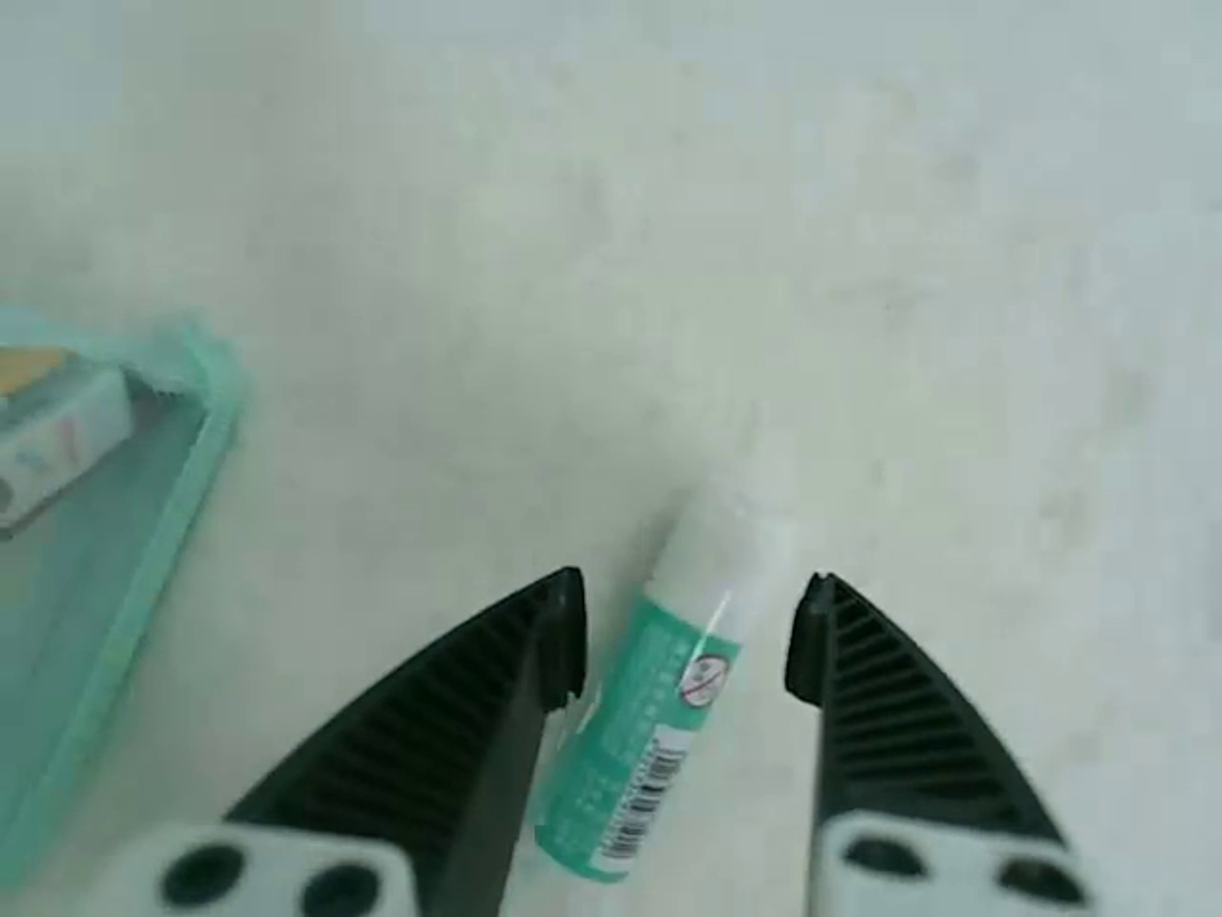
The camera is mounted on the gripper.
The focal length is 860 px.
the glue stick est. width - 2 cm.
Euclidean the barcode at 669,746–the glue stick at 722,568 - 3 cm.
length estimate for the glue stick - 8 cm.
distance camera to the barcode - 16 cm.
